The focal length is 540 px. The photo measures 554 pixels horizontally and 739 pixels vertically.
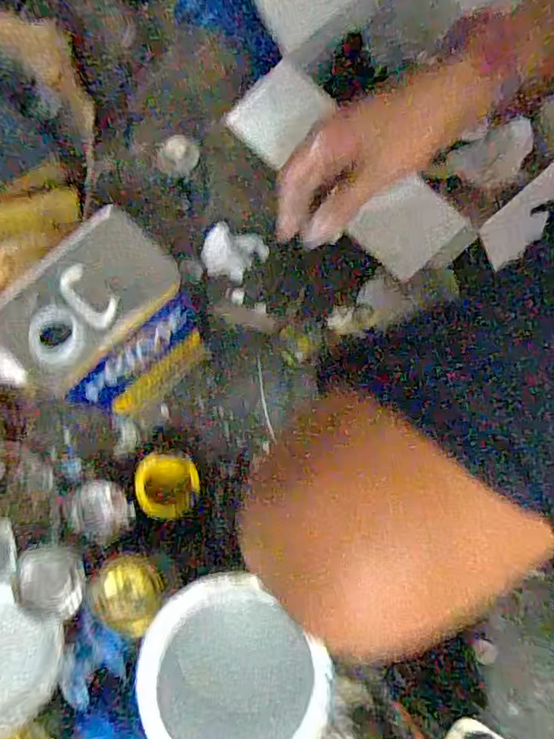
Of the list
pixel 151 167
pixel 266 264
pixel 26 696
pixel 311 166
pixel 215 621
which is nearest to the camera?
pixel 311 166

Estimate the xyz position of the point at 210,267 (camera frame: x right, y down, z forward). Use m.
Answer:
(-0.092, -0.143, 0.754)

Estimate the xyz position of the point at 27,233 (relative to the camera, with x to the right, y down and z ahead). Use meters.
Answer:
(-0.268, -0.147, 0.582)

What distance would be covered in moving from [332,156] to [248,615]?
1.300ft

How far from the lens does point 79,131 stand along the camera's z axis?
2.264 feet

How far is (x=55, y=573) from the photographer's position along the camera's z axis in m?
0.55

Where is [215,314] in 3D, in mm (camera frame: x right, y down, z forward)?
(-85, -76, 748)

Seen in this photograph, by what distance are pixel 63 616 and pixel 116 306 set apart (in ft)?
1.04

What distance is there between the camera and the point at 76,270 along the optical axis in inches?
20.08

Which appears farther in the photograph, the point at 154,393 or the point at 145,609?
the point at 154,393

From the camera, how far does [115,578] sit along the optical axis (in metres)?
0.57

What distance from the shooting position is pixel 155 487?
640 millimetres

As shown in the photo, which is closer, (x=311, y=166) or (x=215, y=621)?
(x=311, y=166)

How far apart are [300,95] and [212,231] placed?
0.20m

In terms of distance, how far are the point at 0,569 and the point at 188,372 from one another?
12.27 inches

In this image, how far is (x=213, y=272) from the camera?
755mm

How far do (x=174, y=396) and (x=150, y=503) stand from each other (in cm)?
14.8

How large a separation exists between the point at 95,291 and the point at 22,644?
382mm

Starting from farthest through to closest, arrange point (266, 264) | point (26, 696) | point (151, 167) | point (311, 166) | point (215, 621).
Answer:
point (266, 264) > point (151, 167) > point (26, 696) > point (215, 621) > point (311, 166)

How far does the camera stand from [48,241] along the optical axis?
59.2 centimetres

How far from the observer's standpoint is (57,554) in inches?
22.24

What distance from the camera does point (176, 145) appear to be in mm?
685

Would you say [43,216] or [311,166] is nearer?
[311,166]
